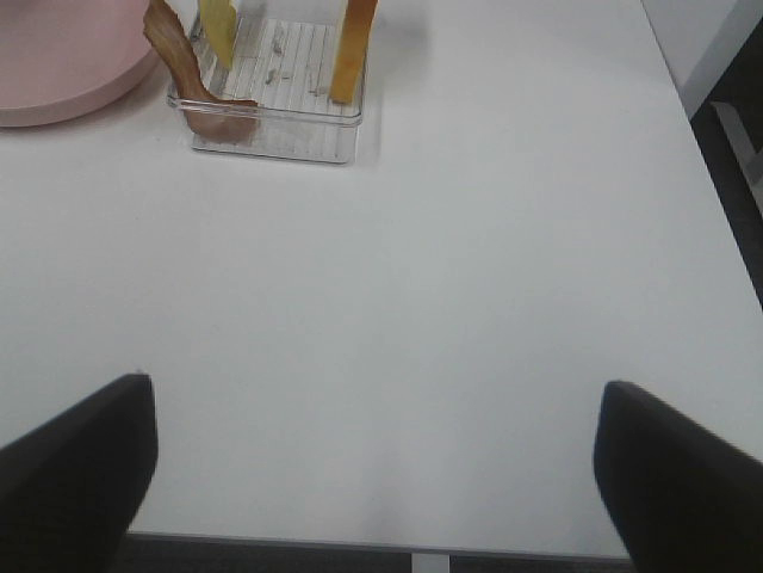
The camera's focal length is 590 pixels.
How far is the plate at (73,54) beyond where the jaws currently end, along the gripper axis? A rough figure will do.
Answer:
The gripper's remaining advance to be level with the plate at (73,54) is 15 inches.
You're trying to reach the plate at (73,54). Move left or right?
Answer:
With respect to the fingers, the plate at (73,54) is located on the left.
